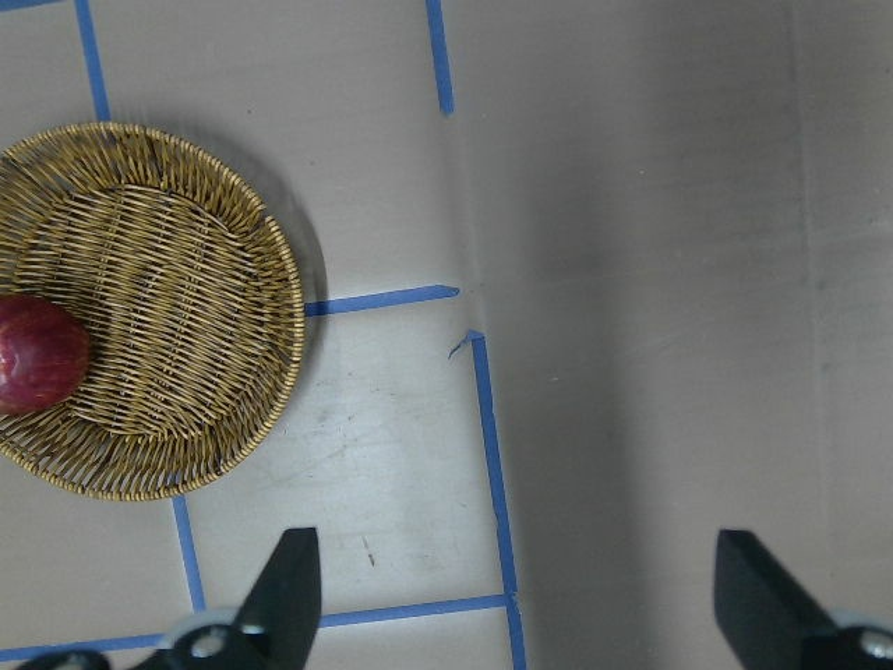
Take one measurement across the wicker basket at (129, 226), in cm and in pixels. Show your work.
Physical span: about 24.6 cm
Edges: (152, 130), (152, 499)
Span in the image = 499 - 130 = 369 px
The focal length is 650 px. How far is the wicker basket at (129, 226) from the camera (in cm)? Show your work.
Distance from the camera = focal length * physical span / span in the image = 650 * 24.6 / 369 = 43.3 cm
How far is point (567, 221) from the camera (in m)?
0.451
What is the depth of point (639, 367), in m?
0.462
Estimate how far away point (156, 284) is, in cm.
45.7
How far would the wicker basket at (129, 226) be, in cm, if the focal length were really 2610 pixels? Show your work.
Distance from the camera = focal length * physical span / span in the image = 2610 * 24.6 / 369 = 174.0 cm
